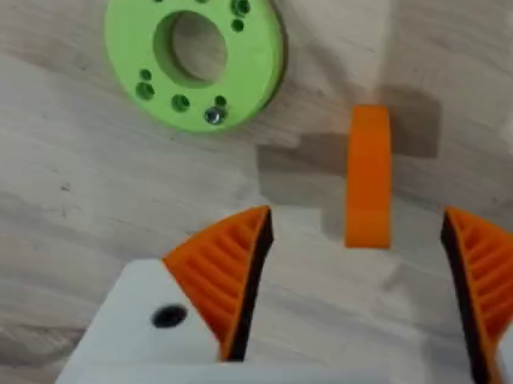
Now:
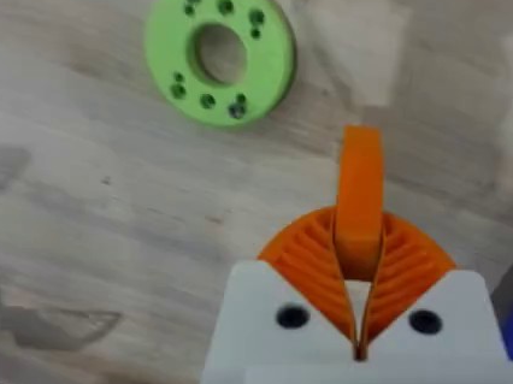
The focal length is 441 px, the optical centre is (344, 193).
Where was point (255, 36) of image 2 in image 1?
[238, 28]
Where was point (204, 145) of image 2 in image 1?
[178, 150]
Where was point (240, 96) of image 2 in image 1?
[219, 98]
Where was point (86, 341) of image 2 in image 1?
[50, 357]
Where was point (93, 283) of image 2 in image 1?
[56, 298]
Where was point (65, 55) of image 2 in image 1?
[11, 42]
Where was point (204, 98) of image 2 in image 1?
[176, 99]
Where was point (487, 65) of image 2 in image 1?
[512, 67]
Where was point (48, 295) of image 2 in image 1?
[7, 310]
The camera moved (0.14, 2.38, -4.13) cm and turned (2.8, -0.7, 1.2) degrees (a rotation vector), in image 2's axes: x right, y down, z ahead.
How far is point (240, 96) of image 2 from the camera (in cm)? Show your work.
Same point in image 1: (219, 98)
Lens distortion: small
Corrected for the turn = (219, 98) rotated by (-2.8, 0.7, -1.2) degrees = (224, 123)
Parallax in y = 123 - 96 = 27 px
Pixels from centre = 123 - 193 = -70 px
Depth = (focal length * move down - pixels from centre * move ahead) / parallax = (441 * 2.38 - (-70) * (-4.13)) / 27 = (1049.58 - 289.1) / 27 = 760.48 / 27 = 28.2 cm
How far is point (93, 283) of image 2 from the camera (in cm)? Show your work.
Same point in image 1: (56, 298)
Lens distortion: small
Corrected for the turn = (56, 298) rotated by (-2.8, 0.7, -1.2) degrees = (62, 326)
Parallax in y = 326 - 283 = 43 px
Pixels from centre = 326 - 193 = 133 px
Depth = (focal length * move down - pixels from centre * move ahead) / parallax = (441 * 2.38 - 133 * (-4.13)) / 43 = (1049.58 - (-549.29)) / 43 = 1598.87 / 43 = 37.2 cm
